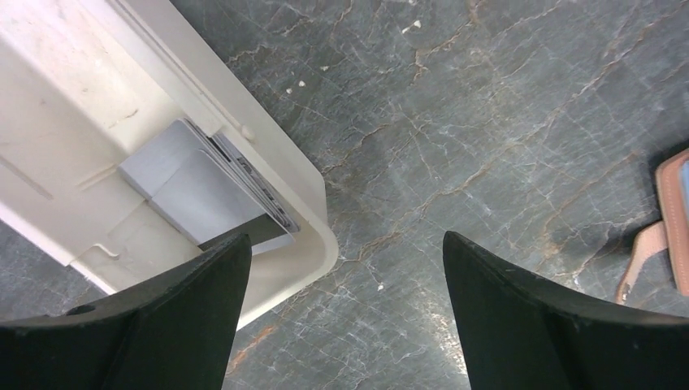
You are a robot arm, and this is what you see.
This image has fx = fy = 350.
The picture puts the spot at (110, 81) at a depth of 169 mm.
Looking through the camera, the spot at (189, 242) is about 202 mm away.
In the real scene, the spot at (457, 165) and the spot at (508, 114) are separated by 35 mm, point to point.
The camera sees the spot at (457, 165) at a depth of 189 mm.
